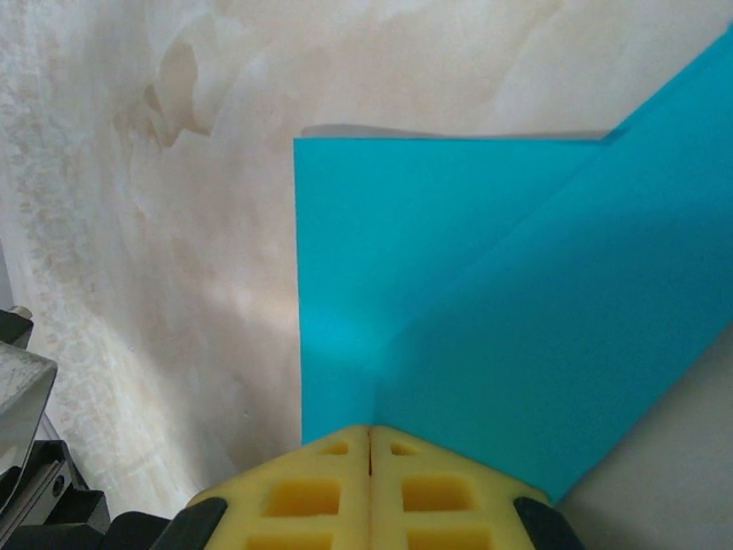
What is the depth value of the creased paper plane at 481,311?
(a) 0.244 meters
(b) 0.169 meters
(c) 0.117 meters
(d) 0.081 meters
(d)
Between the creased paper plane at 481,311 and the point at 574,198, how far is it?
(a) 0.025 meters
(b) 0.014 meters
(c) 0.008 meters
(a)
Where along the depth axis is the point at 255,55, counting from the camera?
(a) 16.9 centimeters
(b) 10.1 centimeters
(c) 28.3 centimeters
(b)
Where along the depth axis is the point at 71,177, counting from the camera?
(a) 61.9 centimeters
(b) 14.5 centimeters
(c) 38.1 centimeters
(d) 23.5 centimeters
(d)
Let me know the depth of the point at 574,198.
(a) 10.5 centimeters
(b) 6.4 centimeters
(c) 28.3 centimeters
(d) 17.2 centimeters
(b)
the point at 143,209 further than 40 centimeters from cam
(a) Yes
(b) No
(b)
